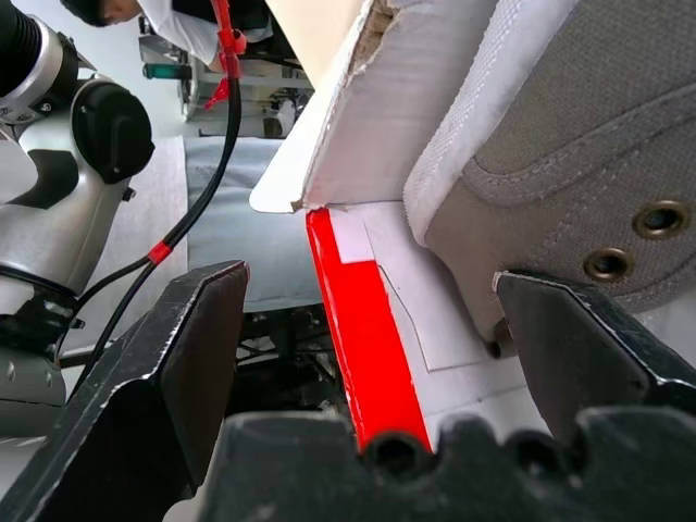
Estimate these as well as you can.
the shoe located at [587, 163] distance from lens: 3 inches
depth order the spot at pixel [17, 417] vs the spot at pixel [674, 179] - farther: the spot at pixel [17, 417]
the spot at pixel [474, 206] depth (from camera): 4 inches
